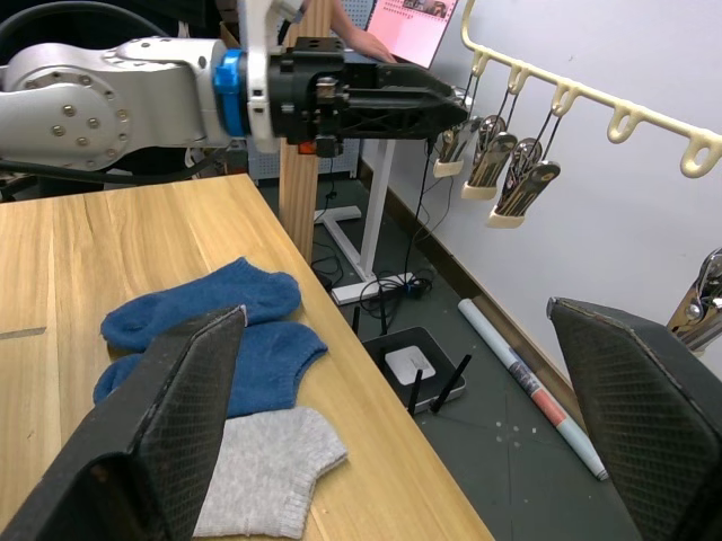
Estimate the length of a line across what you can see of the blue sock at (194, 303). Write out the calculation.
Actual span ≈ 18.4 cm
Edge pixels: (101, 325), (295, 280)
Span in pixels = √((295 - 101)² + (325 - 280)²) = 199 px
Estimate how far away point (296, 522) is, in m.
0.300
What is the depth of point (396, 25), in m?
1.315
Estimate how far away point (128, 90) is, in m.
0.235
